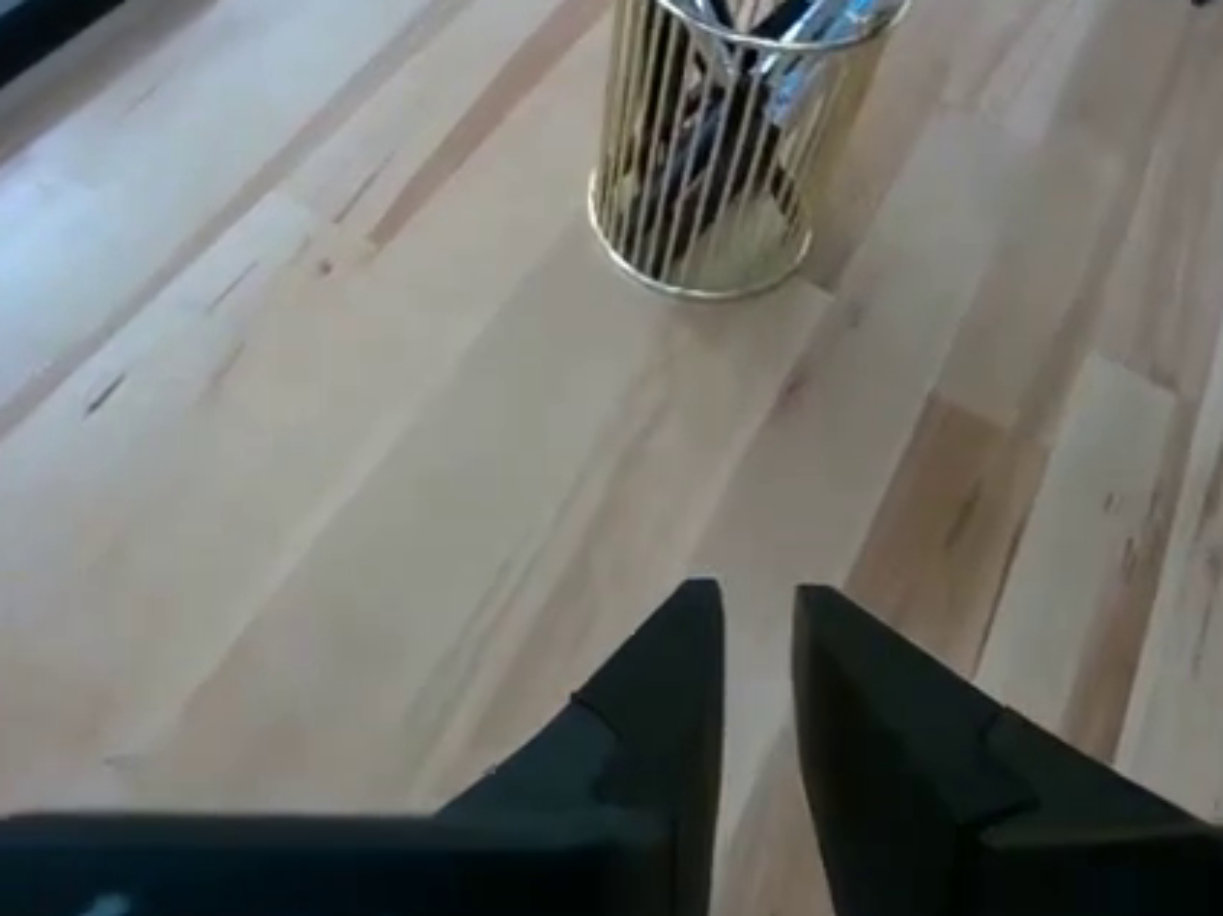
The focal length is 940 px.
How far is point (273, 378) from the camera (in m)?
0.274
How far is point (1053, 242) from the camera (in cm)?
35.1
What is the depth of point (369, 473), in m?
0.265
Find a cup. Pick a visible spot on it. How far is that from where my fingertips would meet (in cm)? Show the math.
Where the fingertips would meet: pixel (775, 634), depth ≈ 11.0 cm
Cup: pixel (711, 140), depth ≈ 26.6 cm
Forward = object depth − fingertip depth = 26.6 − 11.0 = 15.6 cm
Right of the fingertips ≈ -0.3 cm
Down from the fingertips ≈ -11.2 cm
Total distance = √(forward² + right² + down²) = √(15.6² + (-0.3)² + (-11.2)²) = 19.2 cm
